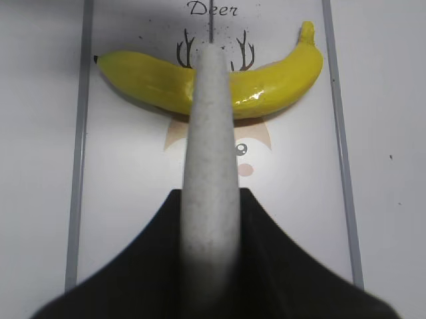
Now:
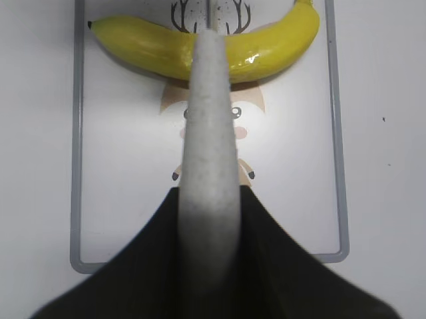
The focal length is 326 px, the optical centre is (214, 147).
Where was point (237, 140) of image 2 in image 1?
[242, 177]
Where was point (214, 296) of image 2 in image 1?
moved
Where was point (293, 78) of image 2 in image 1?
[297, 115]
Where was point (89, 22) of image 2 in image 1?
[95, 56]
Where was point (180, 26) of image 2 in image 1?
[185, 64]
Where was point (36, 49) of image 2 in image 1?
[40, 83]
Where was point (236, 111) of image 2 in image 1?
[242, 147]
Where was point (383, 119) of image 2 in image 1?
[390, 157]
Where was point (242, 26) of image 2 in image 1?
[246, 65]
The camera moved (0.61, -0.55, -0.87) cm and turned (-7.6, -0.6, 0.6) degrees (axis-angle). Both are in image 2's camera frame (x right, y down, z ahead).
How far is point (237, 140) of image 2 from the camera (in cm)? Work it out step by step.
Match in image 1: (242, 177)
Lens distortion: small
Without the rotation = (242, 177) rotated by (7.6, 0.6, -0.6) degrees = (245, 133)
Parallax in x = 245 - 237 = 8 px, too small to triangulate
Depth by eye ~ 27.5 cm
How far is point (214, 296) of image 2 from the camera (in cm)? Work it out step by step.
Match in image 1: it moved, so can't triangulate
Depth by eye ~ 8.2 cm
